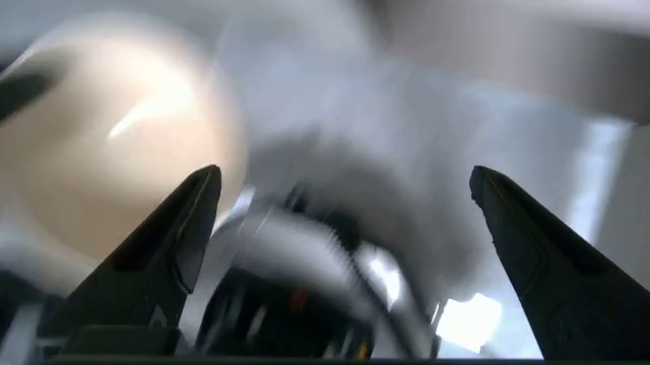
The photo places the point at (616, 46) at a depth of 45.1 cm.
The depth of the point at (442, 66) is 53.5 cm.
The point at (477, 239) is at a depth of 65.6 cm.
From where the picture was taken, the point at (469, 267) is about 66.6 cm away.
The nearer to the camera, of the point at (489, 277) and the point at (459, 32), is the point at (459, 32).
